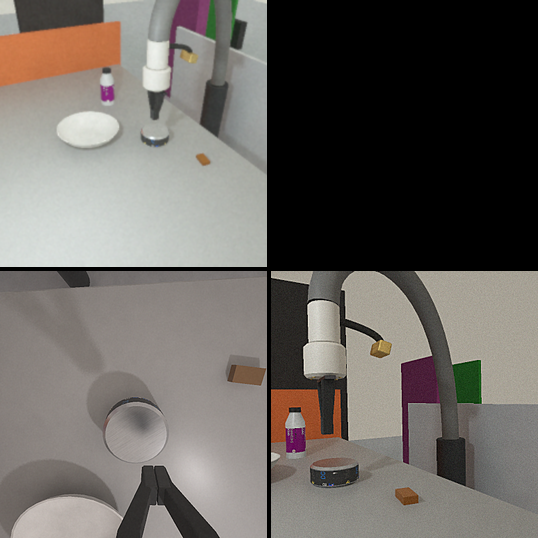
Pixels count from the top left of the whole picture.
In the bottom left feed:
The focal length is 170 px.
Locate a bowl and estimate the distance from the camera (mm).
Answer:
[68, 518], 284 mm

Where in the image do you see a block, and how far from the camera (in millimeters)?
(246, 374), 222 millimeters

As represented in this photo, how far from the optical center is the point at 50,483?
270 millimetres

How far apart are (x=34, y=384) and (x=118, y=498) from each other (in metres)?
0.217

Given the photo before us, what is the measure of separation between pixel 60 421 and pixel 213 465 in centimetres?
24.1

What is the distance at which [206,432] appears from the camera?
10.00 inches

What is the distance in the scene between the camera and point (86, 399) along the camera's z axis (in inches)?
9.31

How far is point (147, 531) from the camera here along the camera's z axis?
30.1 cm

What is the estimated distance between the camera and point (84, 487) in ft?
0.898

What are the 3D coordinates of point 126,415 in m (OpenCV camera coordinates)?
(-0.009, 0.014, 0.207)

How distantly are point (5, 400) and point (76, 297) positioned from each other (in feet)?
0.544

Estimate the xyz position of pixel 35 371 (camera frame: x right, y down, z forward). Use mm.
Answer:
(-130, -44, 225)

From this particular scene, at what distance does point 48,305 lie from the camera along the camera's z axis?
20.5cm

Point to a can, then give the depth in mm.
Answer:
(135, 430), 213 mm

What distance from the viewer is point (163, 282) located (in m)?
0.203

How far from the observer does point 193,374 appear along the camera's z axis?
0.759 feet
